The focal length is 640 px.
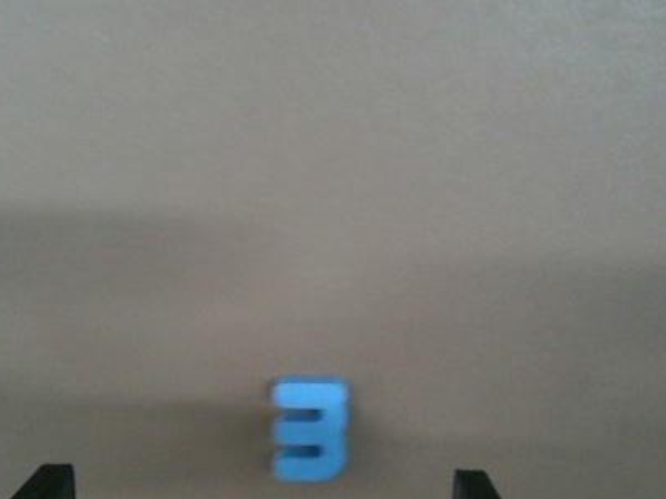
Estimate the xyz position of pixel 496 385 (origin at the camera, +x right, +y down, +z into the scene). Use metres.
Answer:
(0.056, 0.047, 0.221)

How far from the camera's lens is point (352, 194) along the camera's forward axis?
0.21 metres

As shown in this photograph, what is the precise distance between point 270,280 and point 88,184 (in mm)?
66

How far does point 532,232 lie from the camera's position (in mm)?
211

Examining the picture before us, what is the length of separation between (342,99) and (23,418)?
15.4 cm

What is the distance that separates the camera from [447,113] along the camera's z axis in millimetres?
202

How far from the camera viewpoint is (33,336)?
0.21 metres

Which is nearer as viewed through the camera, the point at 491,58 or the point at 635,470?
the point at 491,58

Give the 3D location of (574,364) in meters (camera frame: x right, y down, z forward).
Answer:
(0.082, 0.039, 0.220)

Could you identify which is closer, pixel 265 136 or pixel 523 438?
pixel 265 136

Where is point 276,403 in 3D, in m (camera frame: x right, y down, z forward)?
(-0.019, 0.051, 0.212)

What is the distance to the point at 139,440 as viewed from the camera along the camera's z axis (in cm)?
22.0

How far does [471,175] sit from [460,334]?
0.05 meters

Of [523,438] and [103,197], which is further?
[523,438]

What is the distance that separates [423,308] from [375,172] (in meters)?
0.05

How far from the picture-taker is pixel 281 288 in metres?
0.21

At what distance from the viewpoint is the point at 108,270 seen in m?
0.21

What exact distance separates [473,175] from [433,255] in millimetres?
28

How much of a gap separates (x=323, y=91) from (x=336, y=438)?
0.372ft

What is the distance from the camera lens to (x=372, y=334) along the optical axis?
0.707 ft

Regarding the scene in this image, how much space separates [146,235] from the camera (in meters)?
0.21
